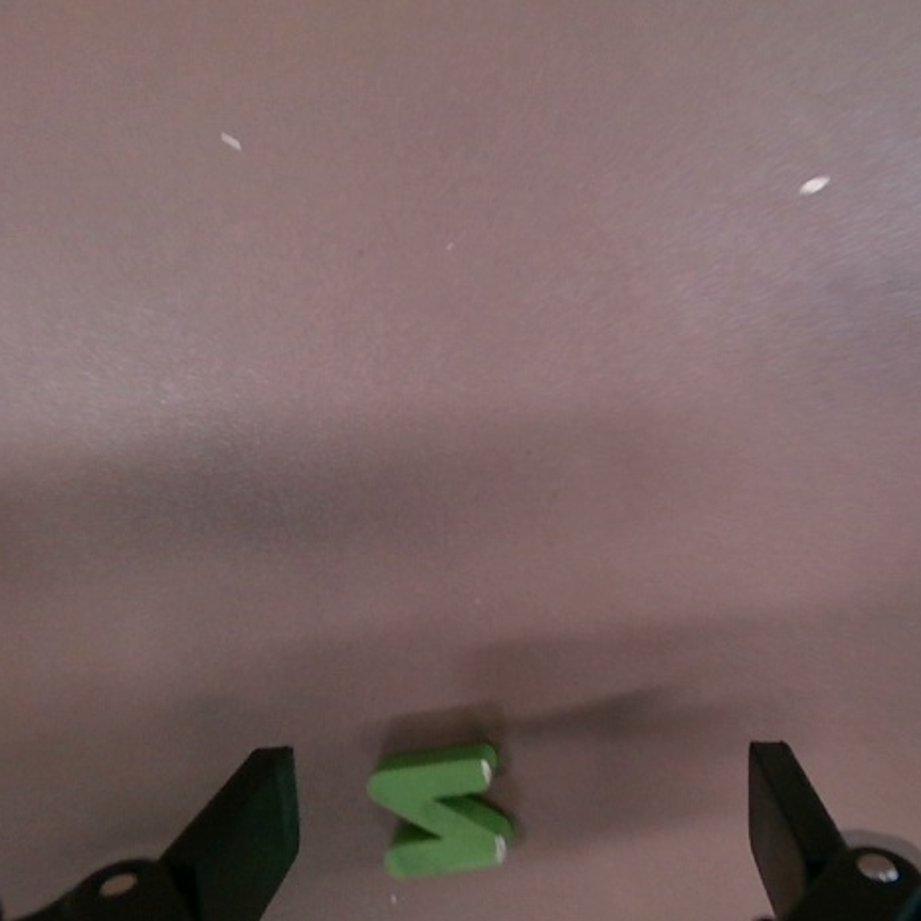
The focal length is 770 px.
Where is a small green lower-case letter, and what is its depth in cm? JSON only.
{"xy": [452, 830], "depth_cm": 19.1}
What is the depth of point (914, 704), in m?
0.19
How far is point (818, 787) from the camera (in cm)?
19.4
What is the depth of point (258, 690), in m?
0.20
